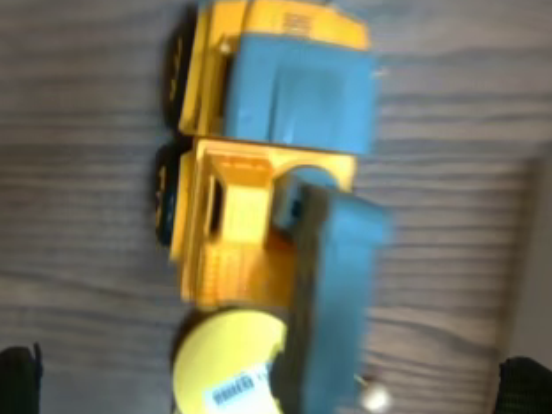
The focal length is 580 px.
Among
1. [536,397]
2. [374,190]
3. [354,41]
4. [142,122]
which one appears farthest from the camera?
[374,190]

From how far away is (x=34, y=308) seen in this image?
20.7 centimetres

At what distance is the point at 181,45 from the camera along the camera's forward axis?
198 mm

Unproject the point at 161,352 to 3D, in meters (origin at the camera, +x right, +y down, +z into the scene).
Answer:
(-0.043, 0.055, 0.219)

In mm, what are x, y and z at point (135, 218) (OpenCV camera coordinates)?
(-51, 4, 210)

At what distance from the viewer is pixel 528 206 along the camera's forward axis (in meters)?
0.238

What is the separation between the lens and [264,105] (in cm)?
14.6

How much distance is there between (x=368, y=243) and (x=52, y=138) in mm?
122

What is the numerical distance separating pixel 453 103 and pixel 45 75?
15.5 cm

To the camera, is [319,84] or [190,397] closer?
[319,84]

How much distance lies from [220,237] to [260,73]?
1.78 inches

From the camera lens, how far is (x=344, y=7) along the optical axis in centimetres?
21.4

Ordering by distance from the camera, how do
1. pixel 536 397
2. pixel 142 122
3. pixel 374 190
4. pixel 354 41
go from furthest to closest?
pixel 374 190 → pixel 142 122 → pixel 354 41 → pixel 536 397

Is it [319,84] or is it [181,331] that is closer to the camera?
[319,84]

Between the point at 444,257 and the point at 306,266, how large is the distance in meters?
0.114

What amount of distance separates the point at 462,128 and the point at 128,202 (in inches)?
5.30

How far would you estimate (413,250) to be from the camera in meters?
0.235

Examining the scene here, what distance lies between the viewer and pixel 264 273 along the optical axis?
0.534 ft

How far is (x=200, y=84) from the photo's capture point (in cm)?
16.6

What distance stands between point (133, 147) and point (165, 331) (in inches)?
2.74

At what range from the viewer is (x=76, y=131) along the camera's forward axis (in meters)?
0.201

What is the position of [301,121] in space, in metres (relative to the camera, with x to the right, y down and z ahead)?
(0.007, -0.022, 0.147)
